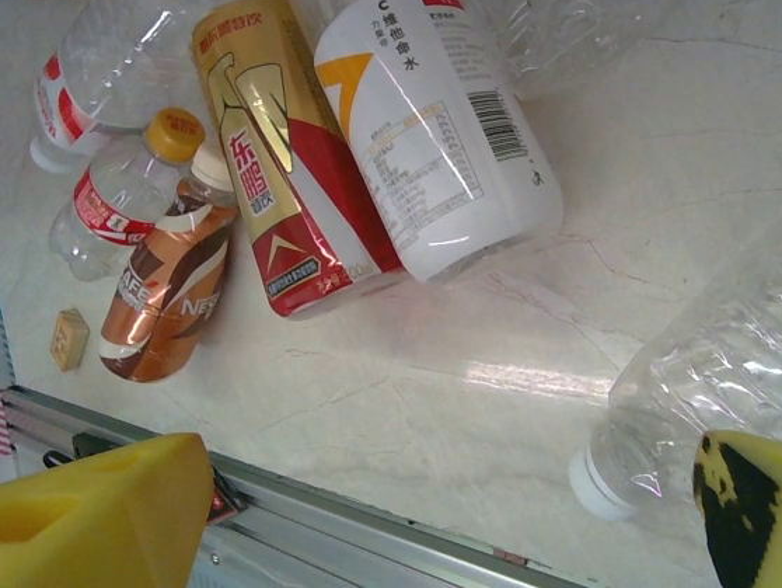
To get the white-labelled bottle near [436, 125] over to the gold-and-red bottle near [282, 167], would it have to go right or left in the image? Left
Suppose the gripper extends 7.8 cm forward. Do the fingertips end up short of the point level with the white-labelled bottle near [436, 125]? Yes
Is 30 cm of forward travel enough to carry the fingertips beyond the point where they line up with the gold-and-red bottle near [282, 167]? Yes
What's the vertical direction in the image for the gripper to retreat from the white-labelled bottle near [436, 125]? Down
